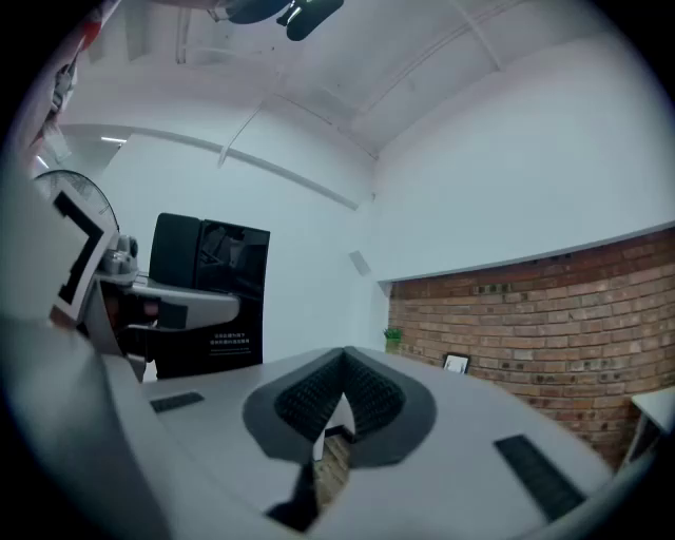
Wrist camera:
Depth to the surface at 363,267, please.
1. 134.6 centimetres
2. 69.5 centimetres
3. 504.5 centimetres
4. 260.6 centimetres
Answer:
1. 134.6 centimetres
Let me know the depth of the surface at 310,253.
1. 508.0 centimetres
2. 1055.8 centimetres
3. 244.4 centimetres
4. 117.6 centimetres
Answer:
4. 117.6 centimetres
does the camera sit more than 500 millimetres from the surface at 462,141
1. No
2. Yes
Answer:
2. Yes
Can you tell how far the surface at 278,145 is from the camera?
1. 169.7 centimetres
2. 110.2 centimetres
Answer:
2. 110.2 centimetres
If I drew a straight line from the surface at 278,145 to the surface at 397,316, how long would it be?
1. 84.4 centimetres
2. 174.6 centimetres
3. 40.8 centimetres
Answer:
2. 174.6 centimetres
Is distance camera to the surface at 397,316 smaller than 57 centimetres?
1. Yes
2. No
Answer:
2. No
